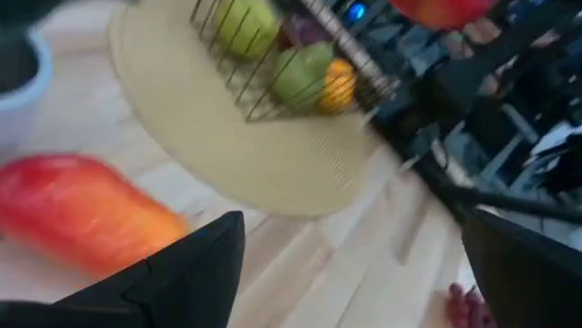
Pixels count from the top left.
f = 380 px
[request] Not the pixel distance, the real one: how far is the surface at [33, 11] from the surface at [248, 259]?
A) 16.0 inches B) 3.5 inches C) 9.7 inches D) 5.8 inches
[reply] C) 9.7 inches
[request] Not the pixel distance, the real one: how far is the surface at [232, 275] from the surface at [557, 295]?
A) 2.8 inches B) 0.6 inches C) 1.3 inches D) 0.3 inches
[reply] A) 2.8 inches
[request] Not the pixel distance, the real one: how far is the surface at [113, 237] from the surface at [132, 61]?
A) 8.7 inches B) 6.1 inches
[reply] A) 8.7 inches
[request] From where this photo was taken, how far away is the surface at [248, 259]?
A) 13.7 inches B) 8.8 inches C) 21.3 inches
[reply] A) 13.7 inches
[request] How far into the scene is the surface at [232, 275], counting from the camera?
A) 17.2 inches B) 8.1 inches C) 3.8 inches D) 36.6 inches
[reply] C) 3.8 inches
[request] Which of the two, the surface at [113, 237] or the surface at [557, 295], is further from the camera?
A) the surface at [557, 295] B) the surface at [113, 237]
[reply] B) the surface at [113, 237]
